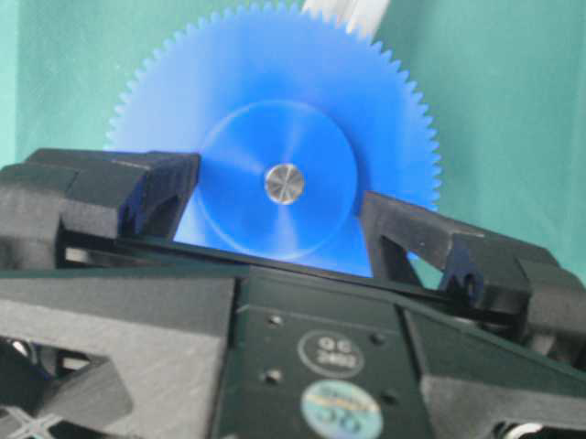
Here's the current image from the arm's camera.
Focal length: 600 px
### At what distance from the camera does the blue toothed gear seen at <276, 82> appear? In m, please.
~0.173m.

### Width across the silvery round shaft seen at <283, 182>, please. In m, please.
~0.012m.

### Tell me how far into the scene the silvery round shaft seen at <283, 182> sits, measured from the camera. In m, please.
~0.175m.

